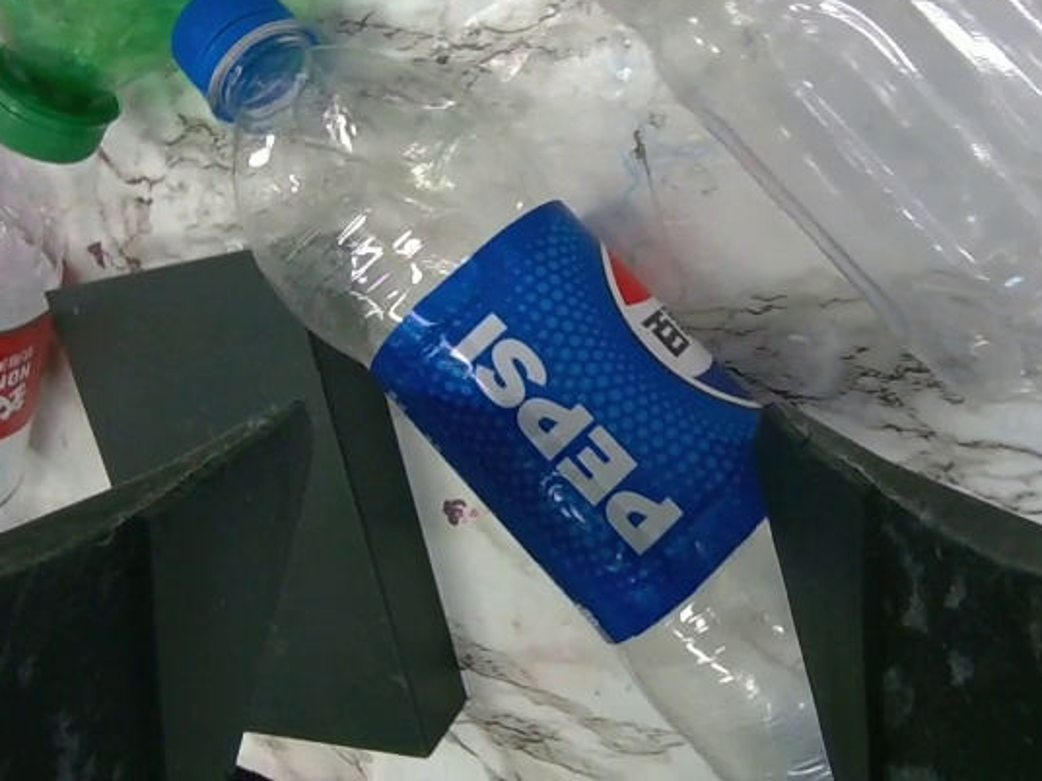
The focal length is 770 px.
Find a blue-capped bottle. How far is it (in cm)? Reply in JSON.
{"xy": [401, 228], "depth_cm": 15.8}
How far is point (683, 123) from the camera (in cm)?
17.6
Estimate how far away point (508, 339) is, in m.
0.142
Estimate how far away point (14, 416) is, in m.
0.255
